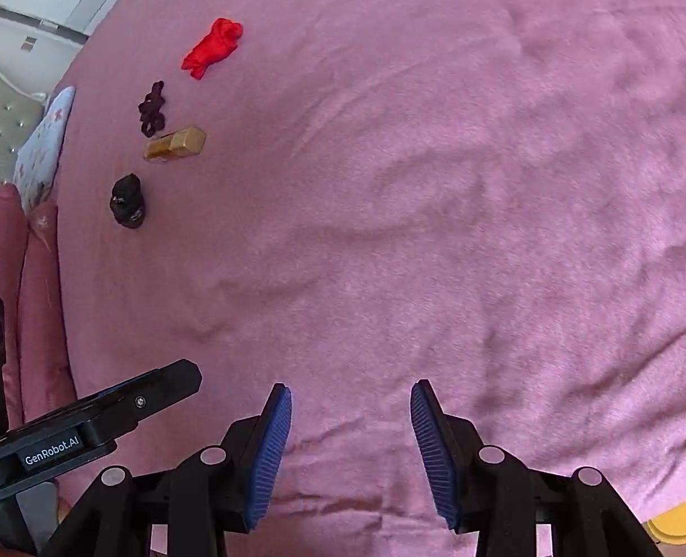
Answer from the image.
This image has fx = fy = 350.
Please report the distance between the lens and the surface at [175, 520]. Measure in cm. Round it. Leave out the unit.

5

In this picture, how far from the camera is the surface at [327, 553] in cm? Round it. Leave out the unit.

22

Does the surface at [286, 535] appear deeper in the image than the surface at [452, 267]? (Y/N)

Y

